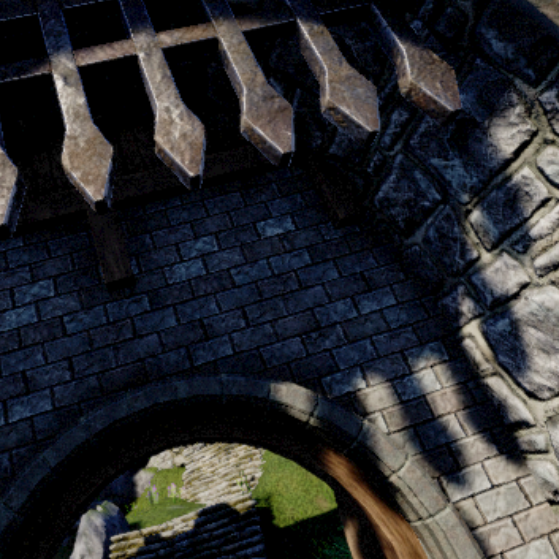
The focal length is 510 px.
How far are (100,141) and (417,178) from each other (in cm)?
254

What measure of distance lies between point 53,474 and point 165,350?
3.96ft

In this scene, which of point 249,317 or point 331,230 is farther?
point 331,230

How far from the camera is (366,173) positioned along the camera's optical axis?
4.48m

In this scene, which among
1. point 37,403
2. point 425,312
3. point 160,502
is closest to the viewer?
point 37,403

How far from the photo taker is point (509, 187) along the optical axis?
3458mm

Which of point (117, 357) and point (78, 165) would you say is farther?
point (117, 357)

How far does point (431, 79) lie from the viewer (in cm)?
299

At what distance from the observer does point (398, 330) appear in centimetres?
448

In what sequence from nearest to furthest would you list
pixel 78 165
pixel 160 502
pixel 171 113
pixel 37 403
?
pixel 78 165, pixel 171 113, pixel 37 403, pixel 160 502

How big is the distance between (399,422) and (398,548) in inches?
33.6

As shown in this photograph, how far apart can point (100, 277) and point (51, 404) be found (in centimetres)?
110

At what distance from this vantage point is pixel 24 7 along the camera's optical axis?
9.13 ft

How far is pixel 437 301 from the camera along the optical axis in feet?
15.2

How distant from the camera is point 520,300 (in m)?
3.74

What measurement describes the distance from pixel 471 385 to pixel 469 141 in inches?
76.7

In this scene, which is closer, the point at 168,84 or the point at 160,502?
the point at 168,84

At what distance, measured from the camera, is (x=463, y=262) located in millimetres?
4141

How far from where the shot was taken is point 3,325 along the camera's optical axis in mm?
3886

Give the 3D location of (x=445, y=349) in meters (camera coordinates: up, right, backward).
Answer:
(-0.54, 1.30, -4.49)

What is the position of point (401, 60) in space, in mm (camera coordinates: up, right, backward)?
(1307, 694, -3092)

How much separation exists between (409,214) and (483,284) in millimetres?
817

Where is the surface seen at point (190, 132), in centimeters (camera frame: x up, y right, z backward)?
(79, -48, -259)
